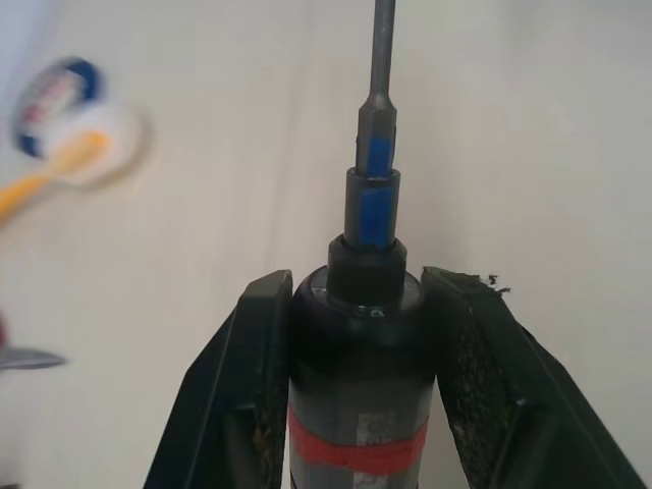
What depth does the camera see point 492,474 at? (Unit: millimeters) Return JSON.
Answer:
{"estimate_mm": 63}
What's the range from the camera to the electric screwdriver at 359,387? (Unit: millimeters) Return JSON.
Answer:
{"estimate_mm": 76}
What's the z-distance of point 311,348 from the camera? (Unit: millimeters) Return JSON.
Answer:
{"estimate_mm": 80}
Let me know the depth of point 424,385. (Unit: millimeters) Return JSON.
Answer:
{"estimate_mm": 82}
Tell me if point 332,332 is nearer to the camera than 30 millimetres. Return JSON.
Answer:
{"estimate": false}
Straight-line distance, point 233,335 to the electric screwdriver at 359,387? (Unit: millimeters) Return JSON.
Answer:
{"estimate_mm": 26}
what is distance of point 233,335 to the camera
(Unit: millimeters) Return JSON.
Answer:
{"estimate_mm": 68}
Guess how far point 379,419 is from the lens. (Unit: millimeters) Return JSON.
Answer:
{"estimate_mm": 80}
